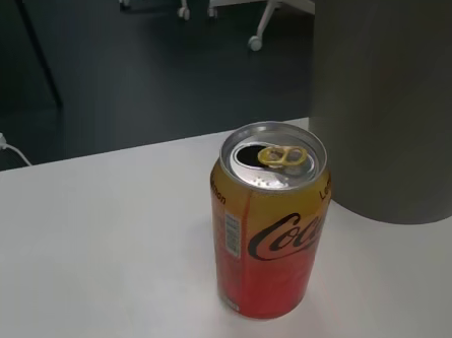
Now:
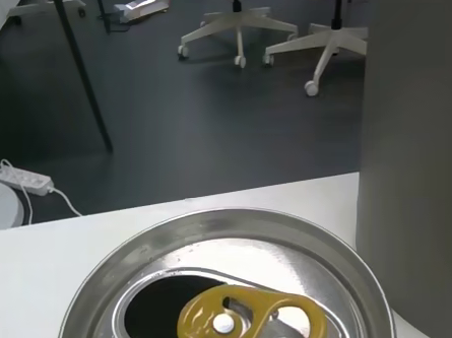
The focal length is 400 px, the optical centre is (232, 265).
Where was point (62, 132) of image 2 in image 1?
[5, 85]
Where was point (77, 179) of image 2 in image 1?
[30, 134]
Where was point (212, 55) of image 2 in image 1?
[155, 5]
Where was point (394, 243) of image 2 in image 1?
[331, 152]
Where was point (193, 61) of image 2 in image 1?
[135, 11]
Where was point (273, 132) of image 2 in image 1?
[222, 87]
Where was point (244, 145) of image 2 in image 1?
[194, 100]
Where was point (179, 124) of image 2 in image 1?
[128, 78]
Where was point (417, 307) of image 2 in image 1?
[345, 190]
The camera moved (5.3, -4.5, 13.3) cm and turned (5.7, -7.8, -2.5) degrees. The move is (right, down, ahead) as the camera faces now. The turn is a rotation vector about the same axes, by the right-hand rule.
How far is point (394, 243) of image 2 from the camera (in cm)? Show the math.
Same point in image 1: (331, 152)
Lens distortion: small
Corrected for the turn = (331, 152) rotated by (-5.7, 7.8, 2.5) degrees = (392, 196)
Shift in y = 196 - 243 = -47 px
Pixels from centre = 196 - 265 = -69 px
Depth = (focal length · move down - pixels from centre · move ahead) / shift = (400 · (-4.5) - (-69) · 13.3) / (-47) = (-1800 - (-917.7)) / (-47) = -882.3 / (-47) = 18.8 cm
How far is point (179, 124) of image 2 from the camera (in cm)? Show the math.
Same point in image 1: (128, 78)
Lens distortion: small
Corrected for the turn = (128, 78) rotated by (-5.7, 7.8, 2.5) degrees = (194, 125)
Shift in x = 194 - 179 = 15 px
Pixels from centre = 194 - 232 = -38 px
Depth = (focal length · move right - pixels from centre · move ahead) / shift = (400 · 5.3 - (-38) · 13.3) / 15 = (2120 - (-505.4)) / 15 = 2625.4 / 15 = 175.0 cm
